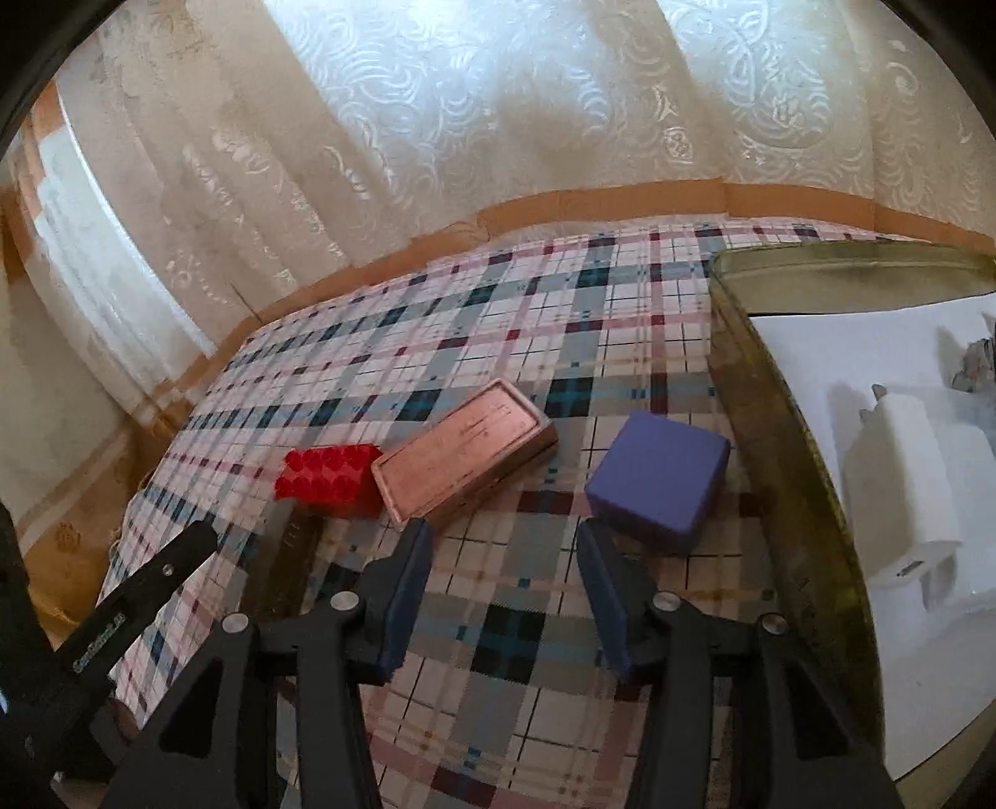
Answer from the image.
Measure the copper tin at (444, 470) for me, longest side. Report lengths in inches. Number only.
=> 2.9
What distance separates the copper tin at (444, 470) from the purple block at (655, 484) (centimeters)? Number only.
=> 8.1
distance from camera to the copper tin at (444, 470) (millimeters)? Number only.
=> 151
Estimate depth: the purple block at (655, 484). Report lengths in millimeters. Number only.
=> 112
